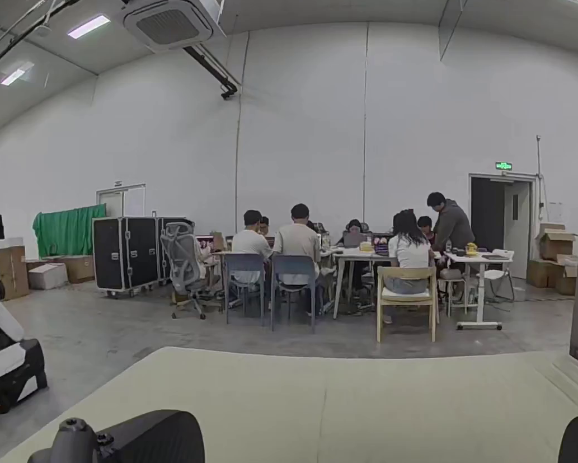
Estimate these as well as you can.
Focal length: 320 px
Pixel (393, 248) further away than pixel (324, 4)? No.
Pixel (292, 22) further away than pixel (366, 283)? Yes.
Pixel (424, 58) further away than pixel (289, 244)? Yes.
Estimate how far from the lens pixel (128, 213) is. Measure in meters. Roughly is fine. ~7.2 meters.
